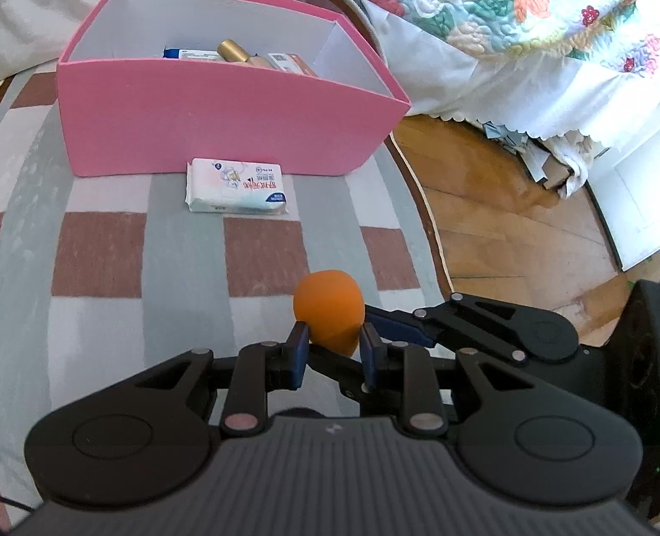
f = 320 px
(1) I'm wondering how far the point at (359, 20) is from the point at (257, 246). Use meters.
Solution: My estimate is 0.341 meters.
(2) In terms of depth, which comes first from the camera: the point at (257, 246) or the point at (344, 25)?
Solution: It's the point at (257, 246).
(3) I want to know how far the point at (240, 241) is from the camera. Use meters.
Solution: It's about 0.239 meters away.
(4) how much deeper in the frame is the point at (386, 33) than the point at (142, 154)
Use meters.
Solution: About 0.142 meters further away.
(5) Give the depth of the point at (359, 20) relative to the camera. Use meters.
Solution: I'd estimate 0.327 meters.
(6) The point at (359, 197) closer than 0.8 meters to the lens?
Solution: Yep.
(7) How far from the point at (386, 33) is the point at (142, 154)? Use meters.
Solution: Estimated: 0.355 meters.
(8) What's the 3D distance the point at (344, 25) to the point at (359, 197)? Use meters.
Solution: Best guess: 0.225 meters.
